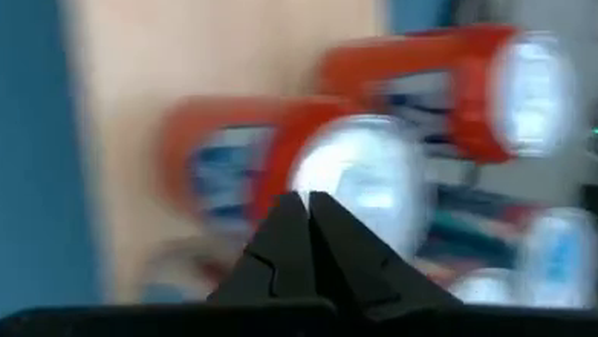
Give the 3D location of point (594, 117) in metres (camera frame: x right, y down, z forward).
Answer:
(1.433, -0.254, 2.500)

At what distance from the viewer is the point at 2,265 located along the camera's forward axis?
1.088ft

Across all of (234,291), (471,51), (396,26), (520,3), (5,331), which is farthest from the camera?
(520,3)

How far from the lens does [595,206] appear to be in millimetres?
2506

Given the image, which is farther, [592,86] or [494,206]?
[592,86]

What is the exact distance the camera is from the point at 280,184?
173 mm

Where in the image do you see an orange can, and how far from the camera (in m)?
[361,183], 0.176 m

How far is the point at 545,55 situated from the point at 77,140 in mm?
303

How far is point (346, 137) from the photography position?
169mm

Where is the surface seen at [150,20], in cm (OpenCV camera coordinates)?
(-7.3, -7.2, 23.3)

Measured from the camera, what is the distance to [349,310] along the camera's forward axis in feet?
0.233

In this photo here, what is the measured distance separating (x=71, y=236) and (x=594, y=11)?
268.1 cm

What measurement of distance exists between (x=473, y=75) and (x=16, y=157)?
11.71 inches

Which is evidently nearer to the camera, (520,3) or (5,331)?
(5,331)

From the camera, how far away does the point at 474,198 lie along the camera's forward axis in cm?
23.8

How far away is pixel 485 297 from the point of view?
188 mm

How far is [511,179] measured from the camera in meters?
2.155

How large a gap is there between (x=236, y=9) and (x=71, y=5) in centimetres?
8.5
